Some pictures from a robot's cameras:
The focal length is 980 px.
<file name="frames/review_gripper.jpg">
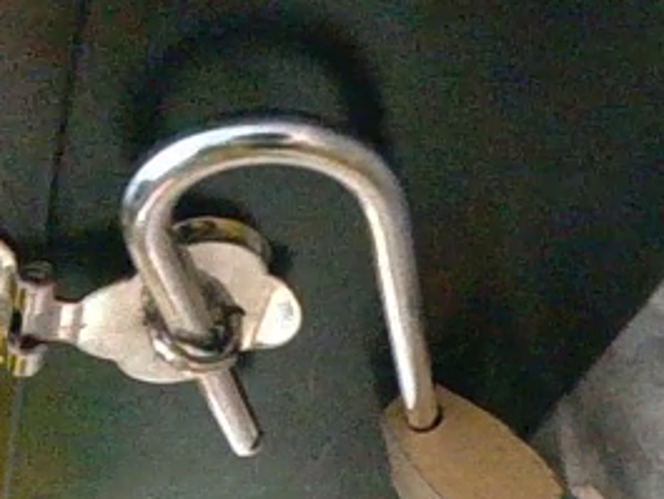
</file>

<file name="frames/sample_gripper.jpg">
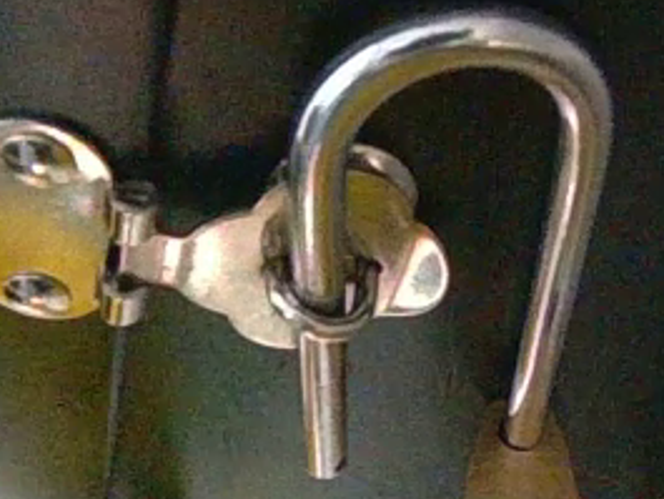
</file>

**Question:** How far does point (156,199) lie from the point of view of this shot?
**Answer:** 8.1 centimetres.

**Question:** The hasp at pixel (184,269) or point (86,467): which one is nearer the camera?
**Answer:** The hasp at pixel (184,269).

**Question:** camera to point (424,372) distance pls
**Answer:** 10.4 centimetres.

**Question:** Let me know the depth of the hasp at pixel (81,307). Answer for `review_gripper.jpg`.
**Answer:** 9.8 centimetres.

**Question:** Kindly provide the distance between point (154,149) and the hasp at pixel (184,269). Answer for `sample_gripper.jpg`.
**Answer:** 1.2 centimetres.

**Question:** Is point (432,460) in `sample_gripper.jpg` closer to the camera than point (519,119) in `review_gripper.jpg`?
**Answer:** No.

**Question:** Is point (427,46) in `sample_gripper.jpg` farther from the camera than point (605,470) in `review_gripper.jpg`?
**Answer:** No.

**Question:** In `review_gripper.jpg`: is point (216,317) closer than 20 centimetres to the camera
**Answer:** Yes.

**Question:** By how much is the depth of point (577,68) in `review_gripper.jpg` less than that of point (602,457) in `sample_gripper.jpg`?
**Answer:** 3.1 centimetres.

